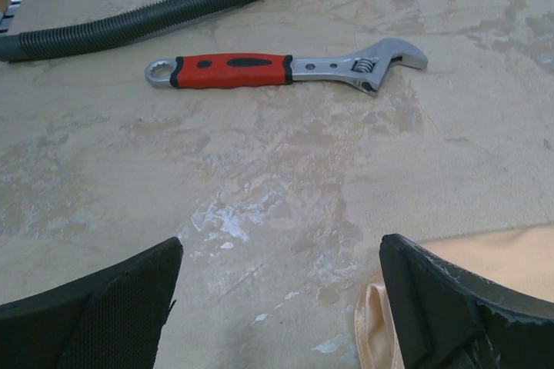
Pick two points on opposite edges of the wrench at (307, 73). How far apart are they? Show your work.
Real size ≈ 24.0 cm
Endpoints: (165, 86), (427, 63)
Apparent size = √((427 - 165)² + (86 - 63)²) = 263 px
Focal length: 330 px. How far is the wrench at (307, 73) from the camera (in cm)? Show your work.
Depth = focal length · real size / apparent size = 330 · 24.0 / 263 = 30.1 cm
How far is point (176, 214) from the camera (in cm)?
23.6
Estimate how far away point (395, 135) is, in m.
0.267
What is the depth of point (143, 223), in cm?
23.3
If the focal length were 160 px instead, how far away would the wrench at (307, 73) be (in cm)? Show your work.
Depth = focal length · real size / apparent size = 160 · 24.0 / 263 = 14.6 cm
